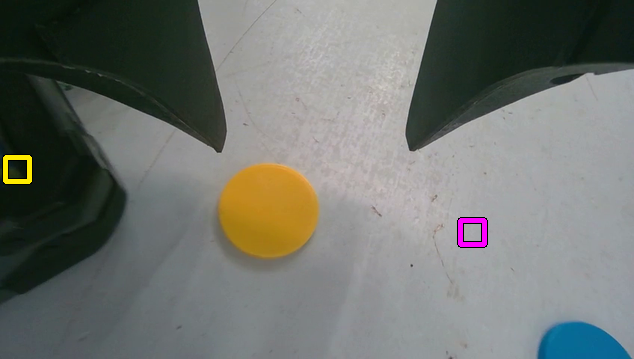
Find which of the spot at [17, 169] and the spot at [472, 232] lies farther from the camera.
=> For the spot at [17, 169] versus the spot at [472, 232], the deeper object is the spot at [472, 232].
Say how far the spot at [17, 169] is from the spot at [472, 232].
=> As the crow flies, the spot at [17, 169] to the spot at [472, 232] is 20.1 centimeters.
